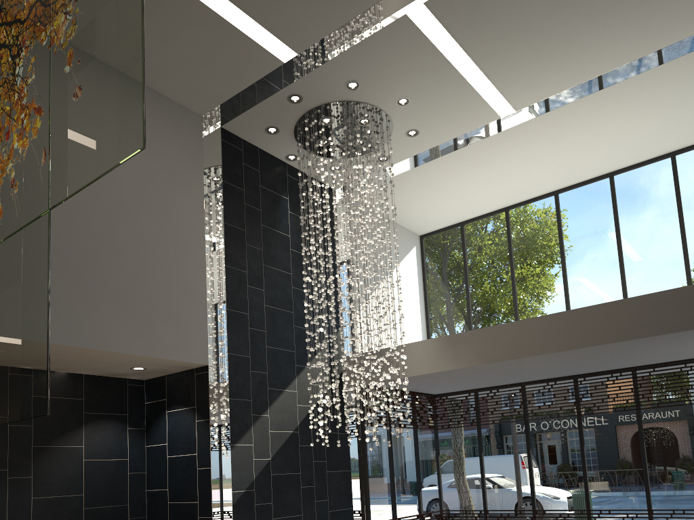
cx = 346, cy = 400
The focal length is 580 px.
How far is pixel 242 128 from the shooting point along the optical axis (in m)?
7.56

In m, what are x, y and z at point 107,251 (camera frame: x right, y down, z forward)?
(-2.46, -1.53, 6.00)

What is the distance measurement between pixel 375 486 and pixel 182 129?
18.6 feet

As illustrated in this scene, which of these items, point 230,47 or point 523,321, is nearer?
point 230,47

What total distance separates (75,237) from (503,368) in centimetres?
566

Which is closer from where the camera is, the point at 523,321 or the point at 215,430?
the point at 215,430

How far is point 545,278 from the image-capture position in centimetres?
980

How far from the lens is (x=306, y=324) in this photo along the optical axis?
7281 mm

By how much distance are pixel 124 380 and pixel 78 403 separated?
2.24ft

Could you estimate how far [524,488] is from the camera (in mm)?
9811

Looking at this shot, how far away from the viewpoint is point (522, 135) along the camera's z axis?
8071mm

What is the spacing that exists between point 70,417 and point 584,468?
742 cm

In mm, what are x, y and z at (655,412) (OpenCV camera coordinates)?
(4567, 184, 8665)

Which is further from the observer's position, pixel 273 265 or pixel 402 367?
pixel 402 367

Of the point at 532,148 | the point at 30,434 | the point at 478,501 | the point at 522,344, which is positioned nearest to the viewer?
the point at 30,434

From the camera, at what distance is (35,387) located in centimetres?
158

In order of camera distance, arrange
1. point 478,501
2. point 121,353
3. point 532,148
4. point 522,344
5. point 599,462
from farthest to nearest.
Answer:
1. point 478,501
2. point 599,462
3. point 532,148
4. point 522,344
5. point 121,353

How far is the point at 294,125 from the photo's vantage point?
297 inches

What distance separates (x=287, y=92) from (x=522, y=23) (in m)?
2.67

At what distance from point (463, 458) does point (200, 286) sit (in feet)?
19.0

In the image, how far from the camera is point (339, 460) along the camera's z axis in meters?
8.60

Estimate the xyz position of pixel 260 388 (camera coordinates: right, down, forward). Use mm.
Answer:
(-1108, -145, 7495)

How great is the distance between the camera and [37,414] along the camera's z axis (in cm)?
157
